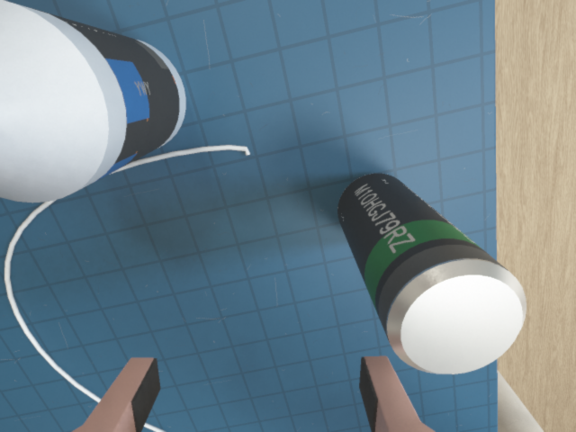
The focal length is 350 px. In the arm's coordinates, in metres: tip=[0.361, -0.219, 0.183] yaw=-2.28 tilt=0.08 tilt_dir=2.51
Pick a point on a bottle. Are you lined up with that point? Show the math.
Bottle: at (77, 103)
Spot straight below the gripper: (269, 238)
Gap right in the image ≈ -0.059 m
Gap up in the image ≈ 0.102 m
Image right, in the arm's axes = (cos(yaw), sin(yaw)) = (cos(-2.28), sin(-2.28)) = (-0.651, -0.759)
Image up, in the arm's axes = (-sin(yaw), cos(yaw)) = (0.759, -0.651)
Move = gap right × image right + gap up × image up = -0.059 × (-0.651, -0.759) + 0.102 × (0.759, -0.651) = (0.116, -0.022) m
New position = tip + move = (0.361, -0.219) + (0.116, -0.022) = (0.477, -0.241) m
Length of the move = √(0.116² + (-0.022)²) = 0.118 m
Lined up (within 0.02 m)? 0.118 ≥ 0.02, so no
